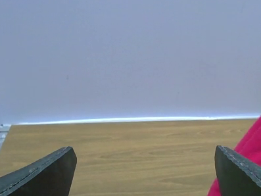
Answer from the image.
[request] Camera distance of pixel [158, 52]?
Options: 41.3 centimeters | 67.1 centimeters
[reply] 67.1 centimeters
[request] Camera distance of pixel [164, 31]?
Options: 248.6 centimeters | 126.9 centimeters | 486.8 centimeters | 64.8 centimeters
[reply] 64.8 centimeters
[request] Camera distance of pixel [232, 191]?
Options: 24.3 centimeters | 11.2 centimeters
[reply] 11.2 centimeters
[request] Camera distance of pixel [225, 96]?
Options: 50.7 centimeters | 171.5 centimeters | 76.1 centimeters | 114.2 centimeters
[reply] 76.1 centimeters
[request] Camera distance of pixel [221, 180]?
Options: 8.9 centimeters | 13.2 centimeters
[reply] 13.2 centimeters
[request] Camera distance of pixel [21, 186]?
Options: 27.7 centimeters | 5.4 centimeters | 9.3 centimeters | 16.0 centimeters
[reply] 9.3 centimeters
